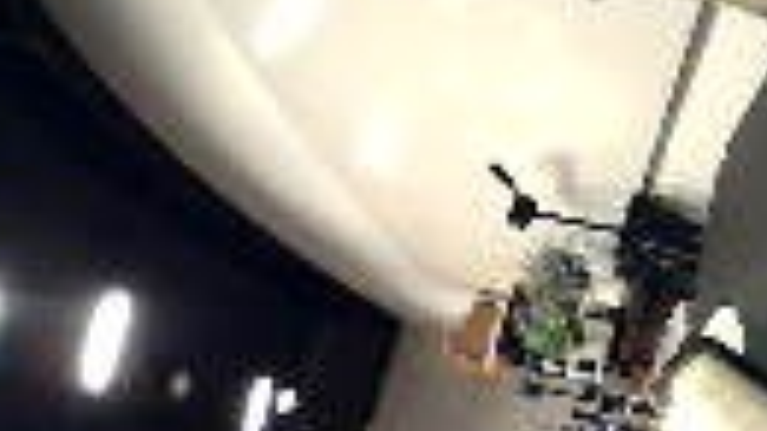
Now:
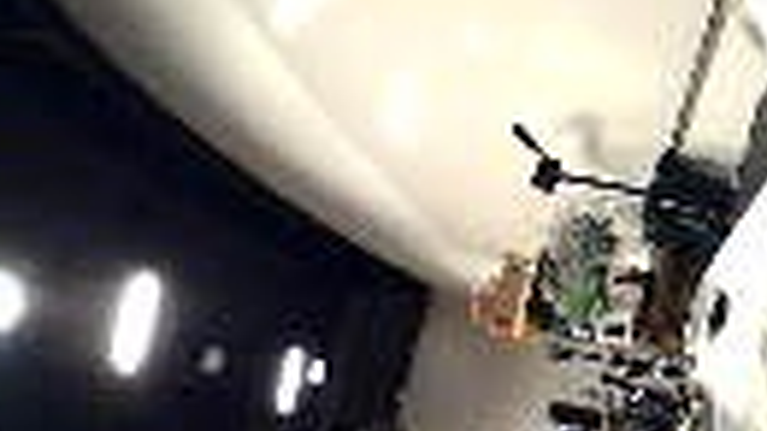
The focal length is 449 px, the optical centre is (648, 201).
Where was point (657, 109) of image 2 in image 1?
[630, 150]
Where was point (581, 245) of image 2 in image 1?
[551, 280]
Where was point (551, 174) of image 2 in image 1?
[526, 211]
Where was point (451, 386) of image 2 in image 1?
[419, 421]
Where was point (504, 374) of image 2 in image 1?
[473, 410]
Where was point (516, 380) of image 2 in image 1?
[485, 416]
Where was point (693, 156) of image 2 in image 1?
[664, 196]
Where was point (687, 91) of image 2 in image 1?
[658, 136]
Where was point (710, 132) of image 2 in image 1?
[681, 173]
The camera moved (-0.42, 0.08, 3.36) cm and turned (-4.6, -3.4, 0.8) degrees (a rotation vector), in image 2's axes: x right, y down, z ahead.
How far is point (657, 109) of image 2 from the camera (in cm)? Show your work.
In image 1: (630, 150)
Lens distortion: small
With the camera's turn undone = (630, 150) rotated by (4.6, 3.4, -0.8) degrees = (656, 113)
Parallax in y = 113 - 109 = 4 px, too small to triangulate
Estimated depth ≈ 110.8 cm
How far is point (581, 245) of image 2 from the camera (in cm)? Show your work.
In image 1: (551, 280)
Lens distortion: small
With the camera's turn undone = (551, 280) rotated by (4.6, 3.4, -0.8) degrees = (580, 244)
Parallax in x = 580 - 581 = -1 px, too small to triangulate
Estimated depth ≈ 168.0 cm
